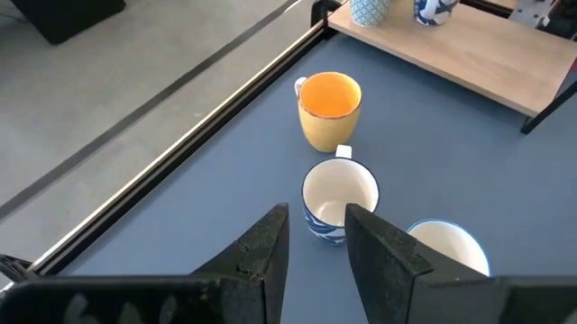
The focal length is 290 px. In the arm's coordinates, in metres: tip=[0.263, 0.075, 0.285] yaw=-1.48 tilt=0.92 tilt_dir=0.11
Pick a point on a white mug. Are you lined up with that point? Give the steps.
White mug: pixel (439, 234)
Spot straight below the gripper: (307, 308)
Offset right in the image ≈ 0.138 m
Offset up in the image ≈ 0.060 m
Image right, in the arm's axes = (cos(yaw), sin(yaw)) = (cos(-1.48), sin(-1.48)) = (0.091, -0.996)
Image up, in the arm's axes = (-sin(yaw), cos(yaw)) = (0.996, 0.091)
Move = offset right × image right + offset up × image up = 0.138 × (0.091, -0.996) + 0.060 × (0.996, 0.091) = (0.072, -0.132) m
Goal = tip + move = (0.263, 0.075) + (0.072, -0.132) = (0.335, -0.057) m
Distance to move = √(0.072² + (-0.132)²) = 0.150 m
Lined up (within 0.02 m)? 0.150 ≥ 0.02, so no
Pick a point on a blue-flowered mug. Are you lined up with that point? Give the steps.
Blue-flowered mug: pixel (339, 184)
Spot straight below the gripper: (307, 308)
Offset right in the image ≈ 0.043 m
Offset up in the image ≈ 0.135 m
Image right, in the arm's axes = (cos(yaw), sin(yaw)) = (cos(-1.48), sin(-1.48)) = (0.091, -0.996)
Image up, in the arm's axes = (-sin(yaw), cos(yaw)) = (0.996, 0.091)
Move = offset right × image right + offset up × image up = 0.043 × (0.091, -0.996) + 0.135 × (0.996, 0.091) = (0.138, -0.031) m
Goal = tip + move = (0.263, 0.075) + (0.138, -0.031) = (0.401, 0.044) m
Distance to move = √(0.138² + (-0.031)²) = 0.141 m
Lined up (within 0.02 m)? 0.141 ≥ 0.02, so no
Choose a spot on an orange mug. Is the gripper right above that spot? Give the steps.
Orange mug: pixel (329, 90)
Spot straight below the gripper: (307, 308)
Offset right in the image ≈ 0.038 m
Offset up in the image ≈ 0.272 m
Image right, in the arm's axes = (cos(yaw), sin(yaw)) = (cos(-1.48), sin(-1.48)) = (0.091, -0.996)
Image up, in the arm's axes = (-sin(yaw), cos(yaw)) = (0.996, 0.091)
Move = offset right × image right + offset up × image up = 0.038 × (0.091, -0.996) + 0.272 × (0.996, 0.091) = (0.274, -0.013) m
Goal = tip + move = (0.263, 0.075) + (0.274, -0.013) = (0.537, 0.062) m
Distance to move = √(0.274² + (-0.013)²) = 0.274 m
Lined up (within 0.02 m)? 0.274 ≥ 0.02, so no
